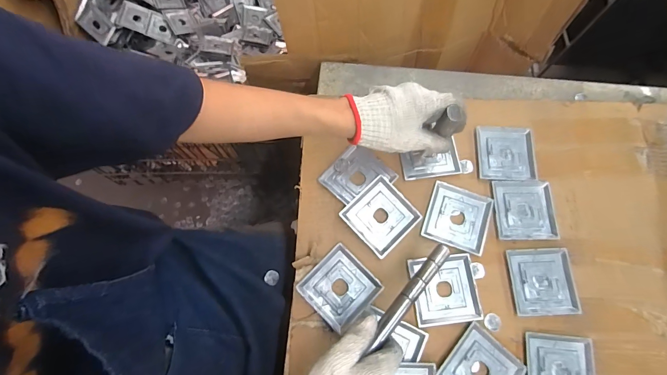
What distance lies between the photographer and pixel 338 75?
568mm

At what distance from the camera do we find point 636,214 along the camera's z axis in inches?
19.78

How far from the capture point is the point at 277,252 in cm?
53.3

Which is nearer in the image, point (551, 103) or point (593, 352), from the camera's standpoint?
point (593, 352)

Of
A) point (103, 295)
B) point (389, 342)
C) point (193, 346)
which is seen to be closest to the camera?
point (103, 295)

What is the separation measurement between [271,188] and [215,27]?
55.0 centimetres

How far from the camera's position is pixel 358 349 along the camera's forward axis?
1.120 feet

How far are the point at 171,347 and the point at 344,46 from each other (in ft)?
1.88

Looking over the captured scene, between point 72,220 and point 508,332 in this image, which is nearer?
point 72,220

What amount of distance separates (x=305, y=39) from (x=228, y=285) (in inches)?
18.03

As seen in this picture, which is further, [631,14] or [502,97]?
[631,14]

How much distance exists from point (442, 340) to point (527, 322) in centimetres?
12.5

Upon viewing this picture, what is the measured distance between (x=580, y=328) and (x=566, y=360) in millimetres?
48

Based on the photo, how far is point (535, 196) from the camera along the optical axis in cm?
50.3

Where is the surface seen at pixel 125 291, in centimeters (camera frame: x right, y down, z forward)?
(-19.6, 9.9, 30.8)

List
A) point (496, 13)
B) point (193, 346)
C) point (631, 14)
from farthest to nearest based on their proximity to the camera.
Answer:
point (631, 14), point (496, 13), point (193, 346)

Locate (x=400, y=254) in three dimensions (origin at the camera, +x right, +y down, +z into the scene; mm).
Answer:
(97, 98, 473)

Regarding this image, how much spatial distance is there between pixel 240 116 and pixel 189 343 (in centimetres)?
28.9

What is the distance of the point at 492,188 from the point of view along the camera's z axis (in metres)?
0.50

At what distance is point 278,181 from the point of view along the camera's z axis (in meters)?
1.11

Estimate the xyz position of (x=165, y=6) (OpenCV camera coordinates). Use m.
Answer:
(-0.540, -0.584, 1.050)

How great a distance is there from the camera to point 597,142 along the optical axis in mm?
531

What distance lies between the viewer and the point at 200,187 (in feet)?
3.95
